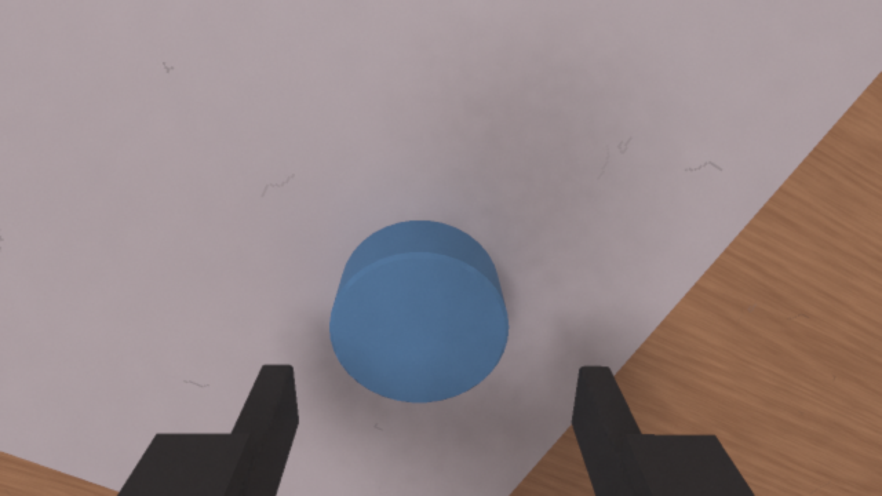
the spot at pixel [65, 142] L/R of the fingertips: Left.
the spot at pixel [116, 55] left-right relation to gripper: Left.
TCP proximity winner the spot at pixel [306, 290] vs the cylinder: The cylinder.
